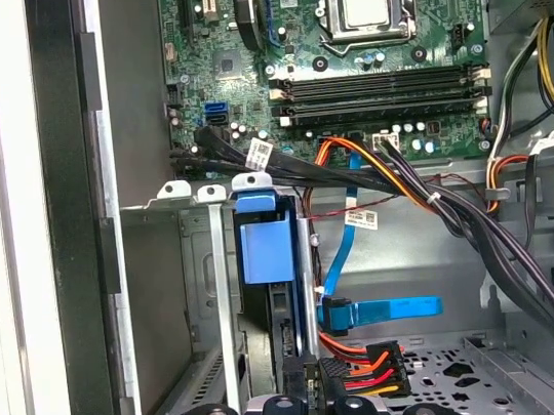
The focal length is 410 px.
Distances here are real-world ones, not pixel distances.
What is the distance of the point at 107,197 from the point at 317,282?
0.15 meters

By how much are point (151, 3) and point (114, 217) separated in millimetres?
213

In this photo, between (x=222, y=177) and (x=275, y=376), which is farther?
(x=222, y=177)

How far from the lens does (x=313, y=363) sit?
0.15 metres

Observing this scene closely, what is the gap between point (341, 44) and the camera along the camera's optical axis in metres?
0.31

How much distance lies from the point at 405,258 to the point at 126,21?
0.26m

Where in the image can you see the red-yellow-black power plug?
(362, 370)

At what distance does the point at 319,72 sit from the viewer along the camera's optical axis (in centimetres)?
31.5

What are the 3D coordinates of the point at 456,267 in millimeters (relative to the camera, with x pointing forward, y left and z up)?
(326, -146, -49)

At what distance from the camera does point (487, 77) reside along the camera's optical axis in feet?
0.95

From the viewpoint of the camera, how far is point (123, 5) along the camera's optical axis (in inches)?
9.66

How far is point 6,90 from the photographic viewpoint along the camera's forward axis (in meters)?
0.35

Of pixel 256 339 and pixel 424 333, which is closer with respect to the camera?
pixel 256 339

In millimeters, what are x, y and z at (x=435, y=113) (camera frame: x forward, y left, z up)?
(307, -120, 71)

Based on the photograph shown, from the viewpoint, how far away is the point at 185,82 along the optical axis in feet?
1.05

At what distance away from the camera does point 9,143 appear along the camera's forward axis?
35.2 centimetres

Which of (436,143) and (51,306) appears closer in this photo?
(436,143)
